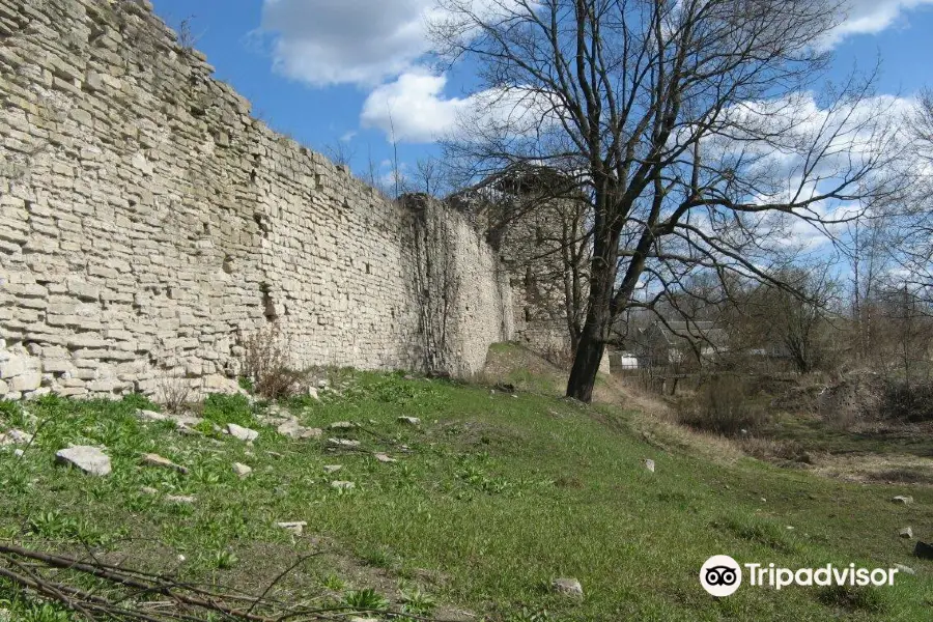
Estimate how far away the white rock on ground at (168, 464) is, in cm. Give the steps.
Edges: (141, 456), (188, 469)
Real size: about 37.3 cm
Size in pixels = sqrt((188 - 141)^2 + (469 - 456)^2) = 49 px
Focal length: about 680 px
Depth = focal length * real size / size in pixels = 680 * 37.3 / 49 = 517.6 cm
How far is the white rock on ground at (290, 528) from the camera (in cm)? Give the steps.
Edges: (276, 525), (306, 525)
Real size: about 20.3 cm
Size in pixels = 306 - 276 = 30 px
Depth = focal length * real size / size in pixels = 680 * 20.3 / 30 = 460.1 cm
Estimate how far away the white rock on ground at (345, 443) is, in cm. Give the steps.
Edges: (326, 440), (360, 444)
Real size: about 38.0 cm
Size in pixels = sqrt((360 - 326)^2 + (444 - 440)^2) = 34 px
Depth = focal length * real size / size in pixels = 680 * 38.0 / 34 = 760.0 cm
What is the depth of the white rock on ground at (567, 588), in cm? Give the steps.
Edges: (552, 586), (581, 587)
Real size: about 18.0 cm
Size in pixels = sqrt((581 - 552)^2 + (587 - 586)^2) = 29 px
Depth = focal length * real size / size in pixels = 680 * 18.0 / 29 = 422.1 cm
